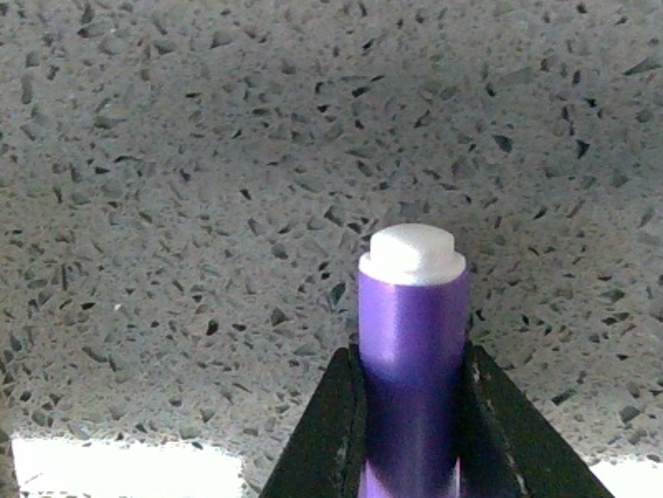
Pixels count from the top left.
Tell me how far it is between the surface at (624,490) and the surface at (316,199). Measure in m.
0.07m.
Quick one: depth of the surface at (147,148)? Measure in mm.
101mm.
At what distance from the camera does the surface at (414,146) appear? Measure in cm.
10cm.
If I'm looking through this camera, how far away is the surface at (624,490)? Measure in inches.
4in.
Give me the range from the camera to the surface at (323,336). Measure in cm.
11cm.
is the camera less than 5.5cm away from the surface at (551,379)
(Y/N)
N.
